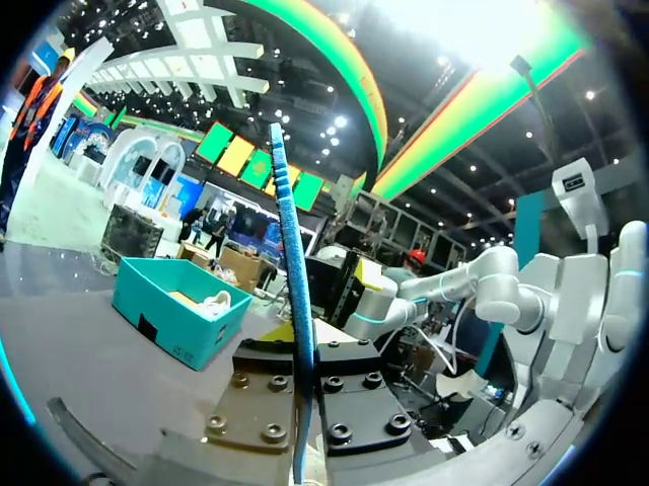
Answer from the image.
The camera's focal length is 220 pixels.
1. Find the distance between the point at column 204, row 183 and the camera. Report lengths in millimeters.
6229 mm
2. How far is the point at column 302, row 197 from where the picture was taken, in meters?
7.004 m
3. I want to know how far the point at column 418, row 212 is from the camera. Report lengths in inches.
267.1 in
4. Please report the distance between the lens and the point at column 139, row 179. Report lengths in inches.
165.2 in
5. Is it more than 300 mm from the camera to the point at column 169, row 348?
yes
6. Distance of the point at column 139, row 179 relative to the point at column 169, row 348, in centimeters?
628.0 cm
